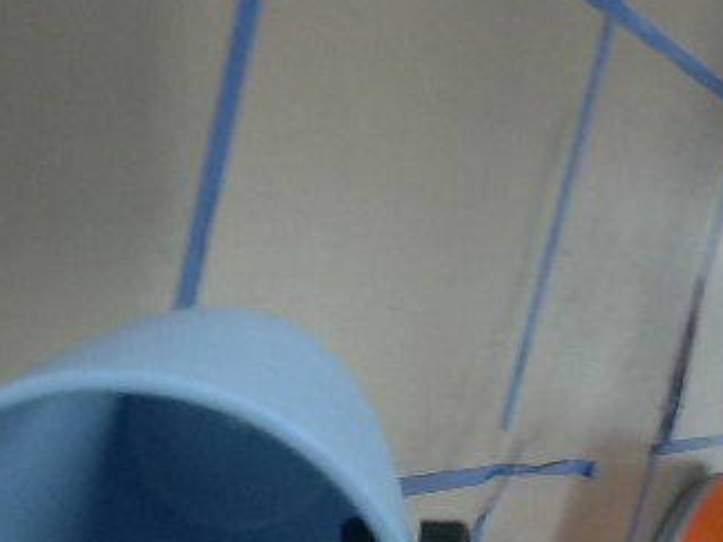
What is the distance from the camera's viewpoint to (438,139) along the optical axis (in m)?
0.411

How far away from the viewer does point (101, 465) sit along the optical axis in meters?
0.211

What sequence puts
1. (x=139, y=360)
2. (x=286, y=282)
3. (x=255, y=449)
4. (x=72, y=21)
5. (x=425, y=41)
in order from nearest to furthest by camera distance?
(x=139, y=360)
(x=255, y=449)
(x=72, y=21)
(x=286, y=282)
(x=425, y=41)

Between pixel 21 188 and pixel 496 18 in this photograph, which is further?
pixel 496 18

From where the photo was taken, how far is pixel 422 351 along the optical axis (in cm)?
44.4

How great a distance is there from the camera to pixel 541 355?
1.763 ft

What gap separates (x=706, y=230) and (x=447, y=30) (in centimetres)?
34.5

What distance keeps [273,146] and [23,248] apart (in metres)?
0.095

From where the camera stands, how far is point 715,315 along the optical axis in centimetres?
73.3

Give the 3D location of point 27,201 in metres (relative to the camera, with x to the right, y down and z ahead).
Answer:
(-0.086, -0.018, 0.269)

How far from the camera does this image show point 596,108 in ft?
1.676

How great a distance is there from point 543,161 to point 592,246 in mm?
83

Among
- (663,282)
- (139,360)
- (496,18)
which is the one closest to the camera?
(139,360)

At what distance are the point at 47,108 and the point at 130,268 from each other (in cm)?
5.6

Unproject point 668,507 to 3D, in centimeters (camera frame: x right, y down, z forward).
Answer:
(22.7, 17.6, 77.3)

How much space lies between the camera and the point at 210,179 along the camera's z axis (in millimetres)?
319

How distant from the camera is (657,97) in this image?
1.846 feet

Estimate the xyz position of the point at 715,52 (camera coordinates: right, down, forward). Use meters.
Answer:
(0.201, -0.124, 0.605)

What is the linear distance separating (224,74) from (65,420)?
143 mm

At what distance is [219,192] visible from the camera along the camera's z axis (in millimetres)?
323

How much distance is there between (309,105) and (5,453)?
7.71 inches

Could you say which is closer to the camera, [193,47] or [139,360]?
[139,360]

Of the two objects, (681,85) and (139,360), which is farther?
(681,85)
